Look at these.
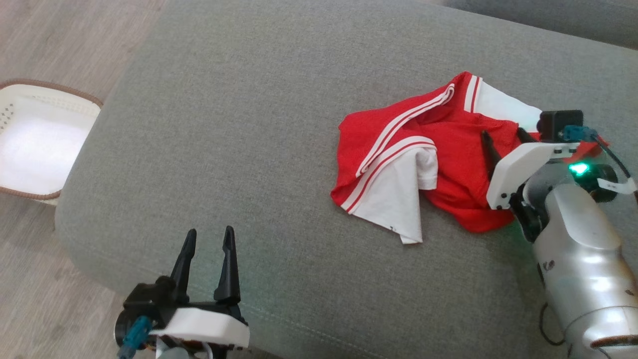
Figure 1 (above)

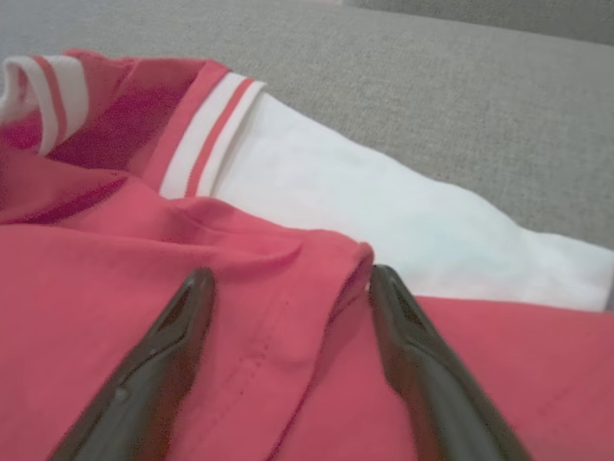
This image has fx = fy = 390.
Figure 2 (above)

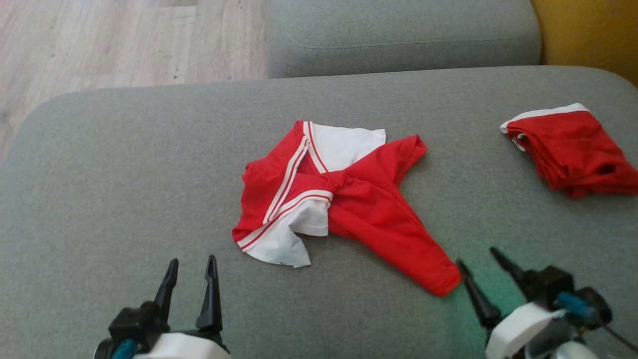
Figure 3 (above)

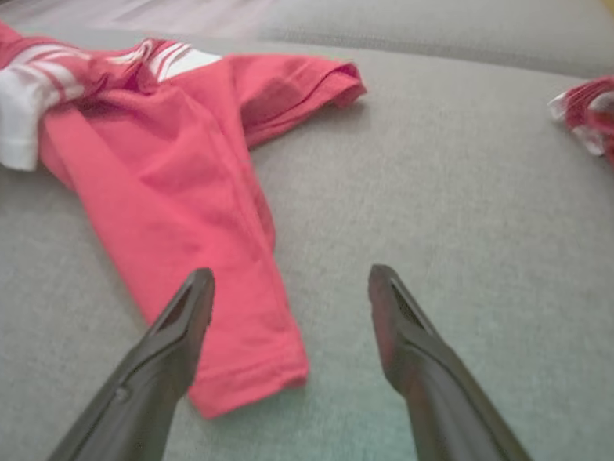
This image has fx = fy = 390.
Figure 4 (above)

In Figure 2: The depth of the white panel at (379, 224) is 0.116 m.
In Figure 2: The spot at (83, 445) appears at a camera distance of 0.057 m.
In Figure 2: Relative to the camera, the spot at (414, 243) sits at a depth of 0.112 m.
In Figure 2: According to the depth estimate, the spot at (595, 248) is 0.108 m from the camera.
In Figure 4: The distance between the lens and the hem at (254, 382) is 0.140 m.
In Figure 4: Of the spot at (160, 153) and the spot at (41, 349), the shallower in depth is the spot at (41, 349).
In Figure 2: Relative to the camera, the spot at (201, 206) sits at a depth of 0.119 m.
